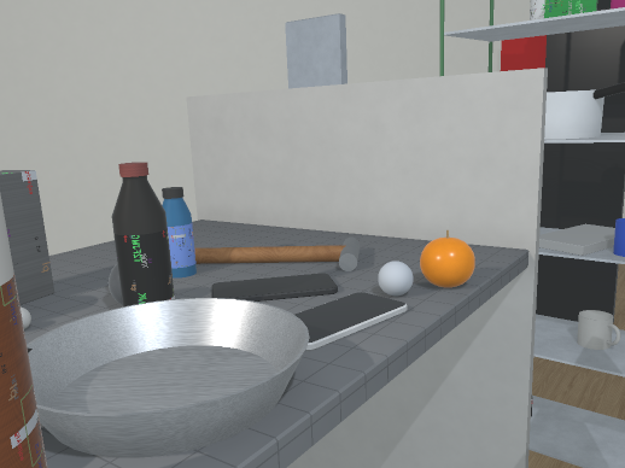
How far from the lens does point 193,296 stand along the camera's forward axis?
75.2cm

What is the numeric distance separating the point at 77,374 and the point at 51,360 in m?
0.028

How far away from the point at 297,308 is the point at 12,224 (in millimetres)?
377

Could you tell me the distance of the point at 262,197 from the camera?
3.958 ft

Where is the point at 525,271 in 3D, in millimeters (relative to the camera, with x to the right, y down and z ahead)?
(335, 60, 925)

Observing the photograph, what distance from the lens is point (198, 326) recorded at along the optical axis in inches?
22.90

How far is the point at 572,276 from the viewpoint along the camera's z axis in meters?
2.509

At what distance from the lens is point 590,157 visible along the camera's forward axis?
2.385m

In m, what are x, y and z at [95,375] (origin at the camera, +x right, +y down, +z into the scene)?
(-0.194, 0.127, 0.515)

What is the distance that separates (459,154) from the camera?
3.121 feet

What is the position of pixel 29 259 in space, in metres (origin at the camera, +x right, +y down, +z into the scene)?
(-0.369, 0.034, 0.754)

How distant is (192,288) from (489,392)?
0.550 m

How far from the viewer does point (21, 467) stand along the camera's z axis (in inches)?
10.56

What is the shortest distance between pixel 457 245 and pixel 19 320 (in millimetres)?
545

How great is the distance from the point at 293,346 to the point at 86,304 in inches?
14.24

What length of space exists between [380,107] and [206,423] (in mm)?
741

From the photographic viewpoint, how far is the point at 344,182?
3.562 feet

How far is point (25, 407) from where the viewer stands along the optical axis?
0.899 ft
